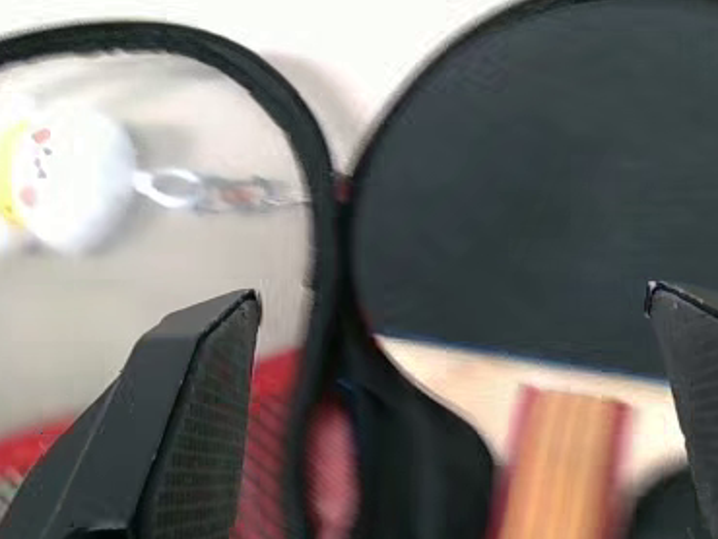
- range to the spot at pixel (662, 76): 9.5 inches
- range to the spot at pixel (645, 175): 8.9 inches
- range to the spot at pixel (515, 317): 8.3 inches
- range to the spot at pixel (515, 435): 7.6 inches
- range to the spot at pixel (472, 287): 8.6 inches
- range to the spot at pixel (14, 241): 11.3 inches
